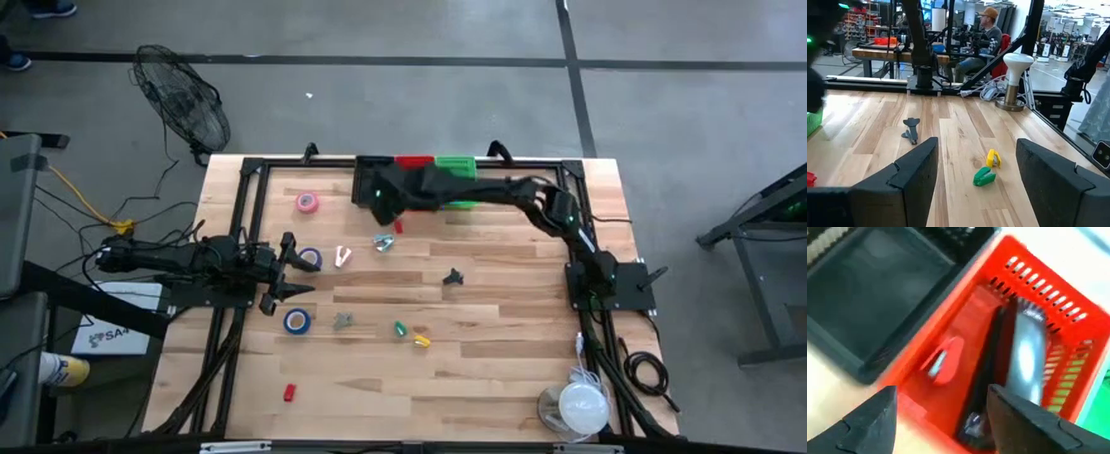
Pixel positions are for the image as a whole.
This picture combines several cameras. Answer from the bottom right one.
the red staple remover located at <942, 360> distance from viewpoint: 20.4 centimetres.
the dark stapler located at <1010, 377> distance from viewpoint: 17.5 centimetres.
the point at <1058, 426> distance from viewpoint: 7.4 centimetres.
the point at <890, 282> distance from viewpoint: 22.0 centimetres.
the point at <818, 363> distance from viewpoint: 18.5 centimetres.
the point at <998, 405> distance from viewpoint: 9.6 centimetres.
